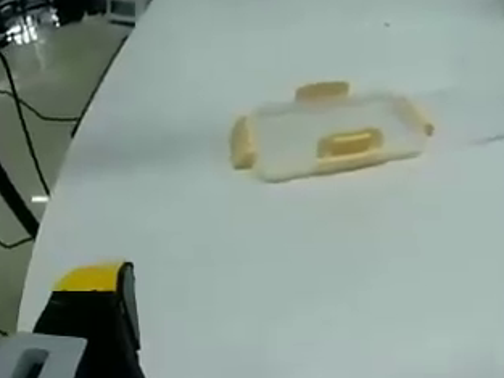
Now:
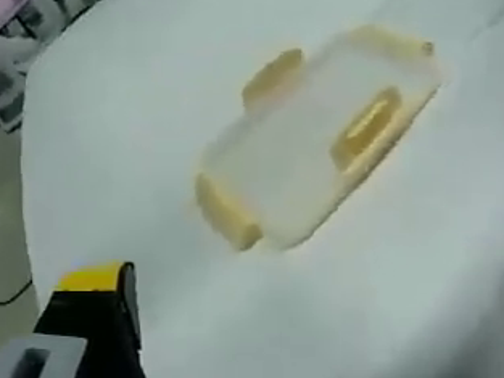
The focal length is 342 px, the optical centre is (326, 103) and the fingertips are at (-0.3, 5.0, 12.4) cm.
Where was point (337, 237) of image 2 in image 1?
[298, 193]
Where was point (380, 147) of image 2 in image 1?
[353, 162]
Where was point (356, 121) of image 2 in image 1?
[343, 134]
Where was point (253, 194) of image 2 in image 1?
[264, 144]
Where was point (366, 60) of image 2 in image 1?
[385, 113]
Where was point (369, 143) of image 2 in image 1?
[346, 154]
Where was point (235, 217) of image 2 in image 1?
[245, 147]
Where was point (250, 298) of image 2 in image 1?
[220, 192]
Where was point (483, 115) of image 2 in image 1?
[432, 183]
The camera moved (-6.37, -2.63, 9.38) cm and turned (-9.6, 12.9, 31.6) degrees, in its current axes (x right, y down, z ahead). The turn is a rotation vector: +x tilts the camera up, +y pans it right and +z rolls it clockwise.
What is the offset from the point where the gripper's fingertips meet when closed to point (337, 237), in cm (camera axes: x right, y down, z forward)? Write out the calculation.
Same point in image 1: (298, 193)
Lens distortion: small
Without the rotation = (298, 193) rotated by (9.6, -12.9, -31.6) degrees = (261, 160)
Shift in y = 160 - 237 = -77 px
Pixels from centre = 160 - 103 = 57 px
Depth = (focal length · move down - pixels from centre · move ahead) / shift = (342 · (-2.63) - 57 · 9.38) / (-77) = (-899.46 - 534.66) / (-77) = -1434.12 / (-77) = 18.6 cm
Right of the camera ≈ 0.6 cm
Down from the camera ≈ 7.7 cm
Offset = (right, down, depth) - fingertips = (0.6, 7.7, 18.6) - (-0.3, 5.0, 12.4) = (0.9, 2.7, 6.2) cm
Would closing now pinch that exact spot? no
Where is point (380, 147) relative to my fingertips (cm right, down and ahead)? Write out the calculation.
Same point in image 1: (353, 162)
Lens distortion: small
Without the rotation = (353, 162) rotated by (9.6, -12.9, -31.6) degrees = (291, 105)
Shift in x = 291 - 380 = -89 px
Pixels from centre = 291 - 326 = -35 px
Depth = (focal length · move right - pixels from centre · move ahead) / shift = (342 · (-6.37) - (-35) · 9.38) / (-89) = (-2178.54 - (-328.3)) / (-89) = -1850.24 / (-89) = 20.8 cm
Right of the camera = (x - centre x) · depth / focal length = (380 - 326) · 20.8 / 342 = 3.3 cm
Down from the camera = (y - centre y) · depth / focal length = (147 - 103) · 20.8 / 342 = 2.7 cm
Offset = (right, down, depth) - fingertips = (3.3, 2.7, 20.8) - (-0.3, 5.0, 12.4) = (3.6, -2.3, 8.4) cm
Would closing now pinch that exact spot? no
